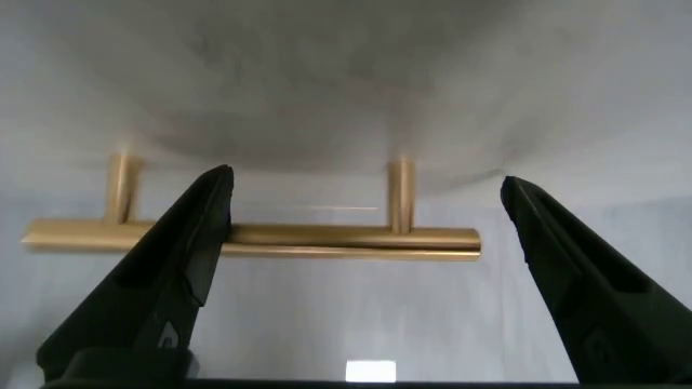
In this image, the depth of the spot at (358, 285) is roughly 0.540 metres.
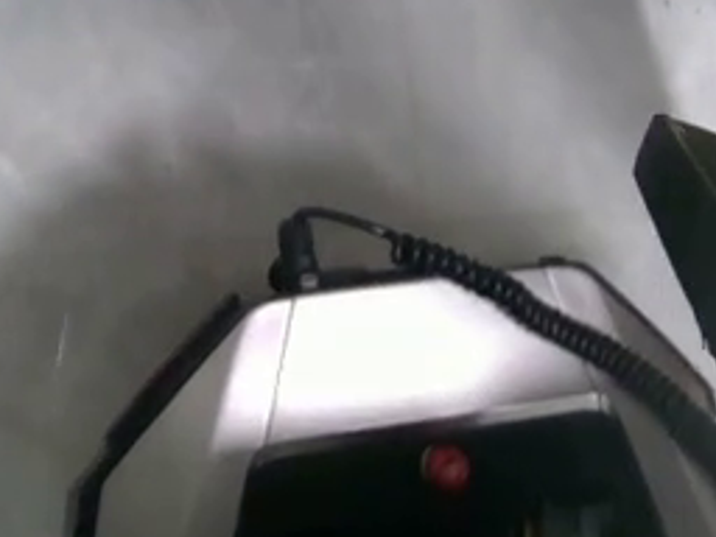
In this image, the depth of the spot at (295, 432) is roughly 0.558 metres.
